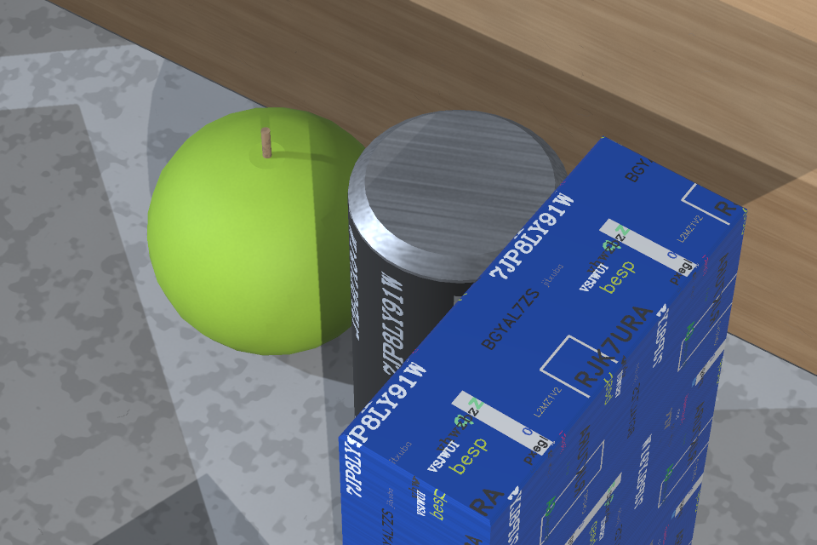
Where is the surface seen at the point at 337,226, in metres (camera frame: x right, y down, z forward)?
(-0.019, -0.013, 0.669)

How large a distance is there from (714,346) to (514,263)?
0.063m

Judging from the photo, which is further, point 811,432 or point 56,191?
point 56,191

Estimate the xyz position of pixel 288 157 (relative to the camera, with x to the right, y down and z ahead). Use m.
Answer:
(-0.033, -0.031, 0.672)

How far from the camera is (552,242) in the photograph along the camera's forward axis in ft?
1.652

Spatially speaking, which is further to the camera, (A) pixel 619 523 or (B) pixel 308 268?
(B) pixel 308 268

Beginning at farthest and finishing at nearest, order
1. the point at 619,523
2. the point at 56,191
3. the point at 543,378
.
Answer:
the point at 56,191 > the point at 619,523 > the point at 543,378

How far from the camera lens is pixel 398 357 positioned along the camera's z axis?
59.3cm

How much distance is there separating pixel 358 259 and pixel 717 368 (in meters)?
0.090

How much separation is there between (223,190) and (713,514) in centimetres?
16.2

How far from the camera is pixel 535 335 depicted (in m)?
0.489

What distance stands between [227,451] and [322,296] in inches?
2.17

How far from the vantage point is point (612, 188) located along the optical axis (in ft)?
1.681

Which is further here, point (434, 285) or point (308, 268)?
point (308, 268)

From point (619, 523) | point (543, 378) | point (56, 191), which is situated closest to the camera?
point (543, 378)

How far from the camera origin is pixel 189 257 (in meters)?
0.671

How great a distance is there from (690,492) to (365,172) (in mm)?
109

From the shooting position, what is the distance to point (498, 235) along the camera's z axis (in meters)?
0.566

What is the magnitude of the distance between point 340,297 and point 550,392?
0.662 feet

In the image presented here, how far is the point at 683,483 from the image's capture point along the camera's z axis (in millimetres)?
575

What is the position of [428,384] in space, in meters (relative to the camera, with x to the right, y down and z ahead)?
(0.004, 0.022, 0.481)

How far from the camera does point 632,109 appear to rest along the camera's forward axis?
1.246 meters

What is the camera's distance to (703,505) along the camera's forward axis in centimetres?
67.9
